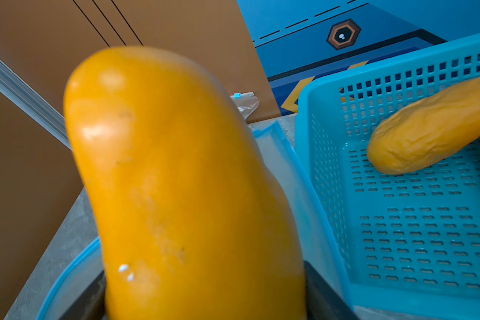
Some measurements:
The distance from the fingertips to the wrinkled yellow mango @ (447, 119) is 303 millimeters.
